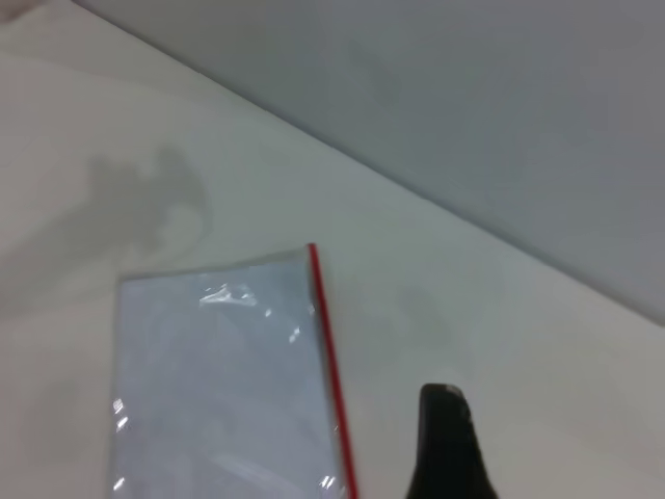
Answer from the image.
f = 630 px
Prompt: I want the one farther from the camera, the spot at (55, 83) or the red zipper seen at (330, 364).
Response: The spot at (55, 83)

Prompt: I want to know how far the spot at (418, 306) is from the camera.
Response: 73.0 cm

Prompt: What's the z-distance of the spot at (415, 246) from the camera?
Response: 77.5 cm

